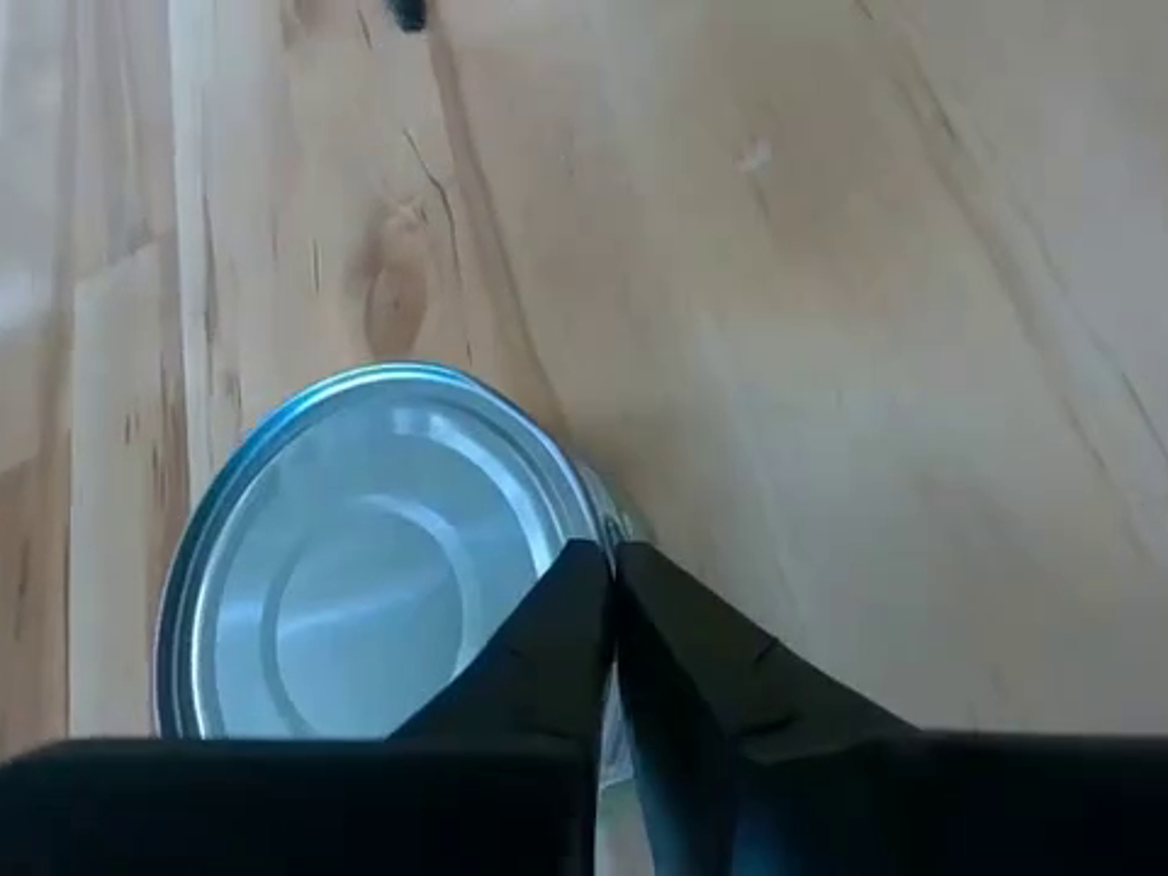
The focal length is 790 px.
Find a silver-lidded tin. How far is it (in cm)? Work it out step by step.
Pixel: (395, 507)
Edges: (156, 717), (524, 413)
Size in pixels = √((524 − 156)² + (717 − 413)²) = 477 px
Actual size ≈ 7.9 cm
Depth = focal length × actual size ÷ size in pixels = 790 × 7.9 ÷ 477 = 13.1 cm
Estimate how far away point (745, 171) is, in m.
0.139
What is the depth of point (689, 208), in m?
0.142
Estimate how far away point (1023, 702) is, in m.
0.104
